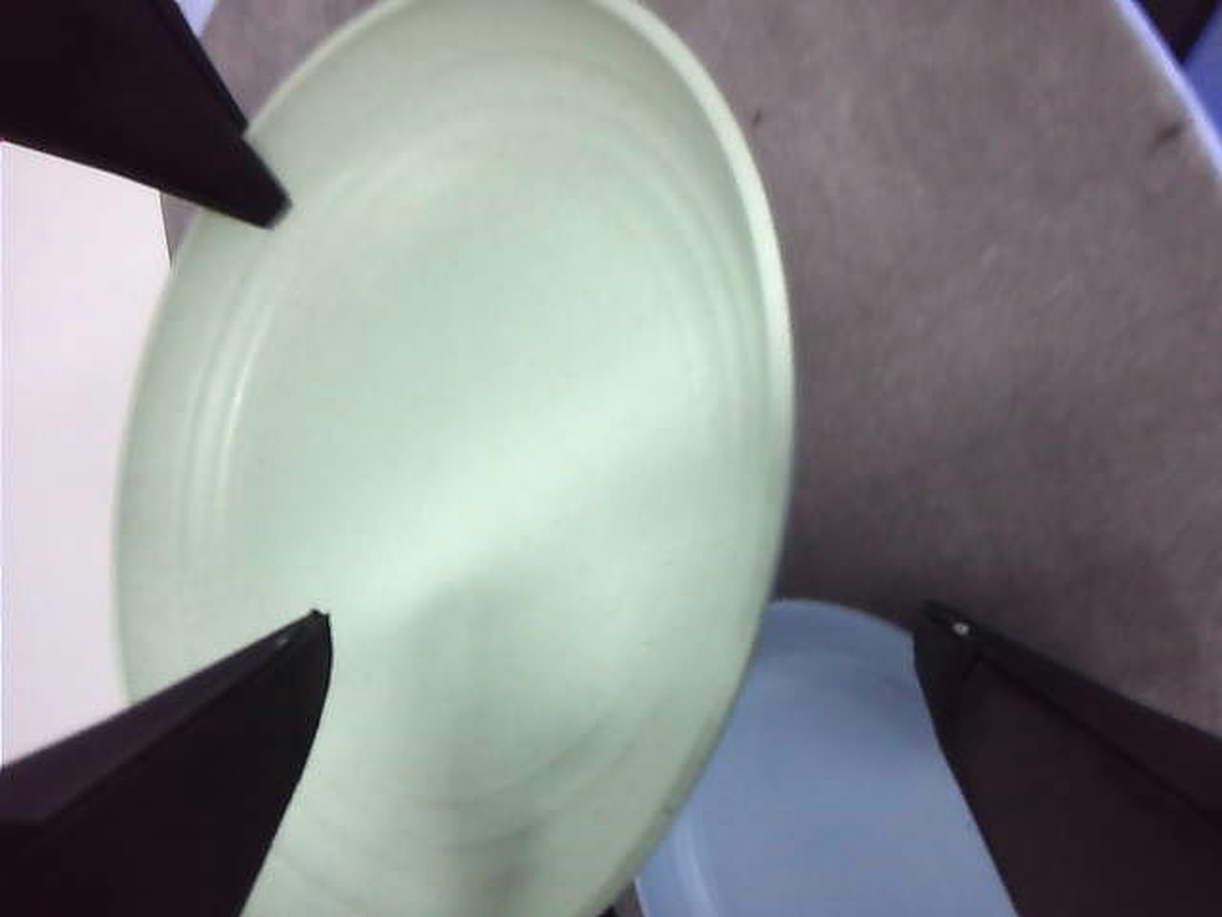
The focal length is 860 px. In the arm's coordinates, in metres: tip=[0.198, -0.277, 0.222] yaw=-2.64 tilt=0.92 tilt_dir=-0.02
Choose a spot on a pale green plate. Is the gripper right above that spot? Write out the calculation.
Pale green plate: pixel (468, 411)
Spot straight below the gripper: (668, 629)
Error right in the image ≈ -0.054 m
Error up in the image ≈ 0.039 m
Image right, in the arm's axes = (cos(yaw), sin(yaw)) = (cos(-2.64), sin(-2.64)) = (-0.877, -0.481)
Image up, in the arm's axes = (-sin(yaw), cos(yaw)) = (0.481, -0.877)
Move = error right · image right + error up · image up = -0.054 · (-0.877, -0.481) + 0.039 · (0.481, -0.877) = (0.066, -0.008) m
Target = tip + move = (0.198, -0.277) + (0.066, -0.008) = (0.264, -0.285) m
Distance to move = √(0.066² + (-0.008)²) = 0.066 m
Lined up (within 0.02 m)? 0.066 ≥ 0.02, so no
